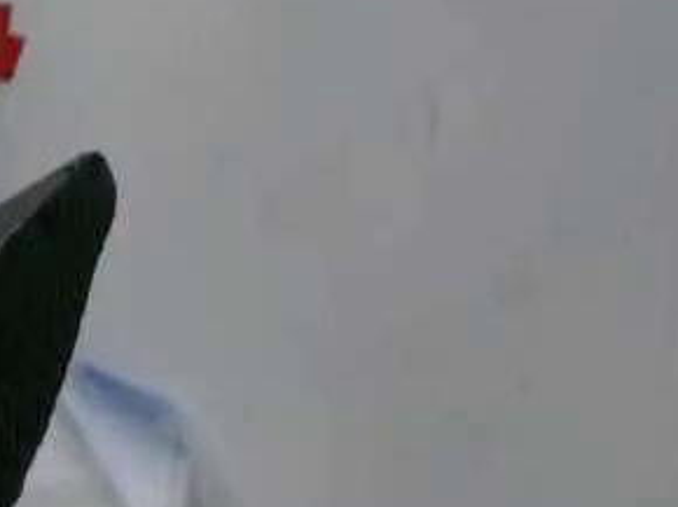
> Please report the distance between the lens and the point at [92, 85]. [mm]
420 millimetres
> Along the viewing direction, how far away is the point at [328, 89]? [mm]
416 millimetres
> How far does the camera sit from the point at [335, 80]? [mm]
417 millimetres
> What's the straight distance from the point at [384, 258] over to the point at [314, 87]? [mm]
80 millimetres
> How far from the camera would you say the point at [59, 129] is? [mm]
418 millimetres
